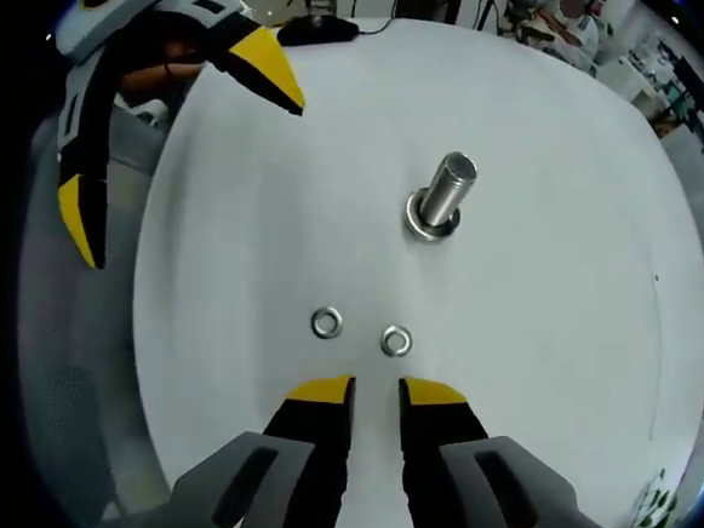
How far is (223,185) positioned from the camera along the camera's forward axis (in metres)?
0.18

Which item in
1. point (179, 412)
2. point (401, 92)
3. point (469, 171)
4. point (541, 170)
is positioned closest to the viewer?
point (469, 171)

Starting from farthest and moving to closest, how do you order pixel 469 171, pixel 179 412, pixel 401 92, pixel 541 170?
pixel 401 92, pixel 541 170, pixel 179 412, pixel 469 171

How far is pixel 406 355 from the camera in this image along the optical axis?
0.481 ft

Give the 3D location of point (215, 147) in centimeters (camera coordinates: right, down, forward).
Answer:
(-12.8, -10.8, 19.6)

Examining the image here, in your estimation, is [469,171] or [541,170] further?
[541,170]

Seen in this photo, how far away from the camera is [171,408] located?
0.448ft

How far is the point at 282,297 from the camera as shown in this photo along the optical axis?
0.16m

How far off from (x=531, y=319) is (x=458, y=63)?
0.30 meters

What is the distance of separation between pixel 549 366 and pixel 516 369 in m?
0.03

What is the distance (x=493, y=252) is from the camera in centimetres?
16.3

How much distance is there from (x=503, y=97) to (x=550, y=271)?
20.8 cm

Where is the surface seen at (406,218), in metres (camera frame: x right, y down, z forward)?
(0.034, -0.029, 0.157)

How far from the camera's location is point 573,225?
0.17 meters

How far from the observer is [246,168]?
18.7cm

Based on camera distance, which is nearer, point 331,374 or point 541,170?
point 331,374

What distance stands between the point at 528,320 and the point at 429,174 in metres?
0.13

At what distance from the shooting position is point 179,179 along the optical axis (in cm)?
18.9

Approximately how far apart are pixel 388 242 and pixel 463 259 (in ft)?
0.17

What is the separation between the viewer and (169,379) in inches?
5.63

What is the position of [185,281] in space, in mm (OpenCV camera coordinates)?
(-124, 13, 163)

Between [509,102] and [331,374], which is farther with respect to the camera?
[509,102]

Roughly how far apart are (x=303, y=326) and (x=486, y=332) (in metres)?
0.12
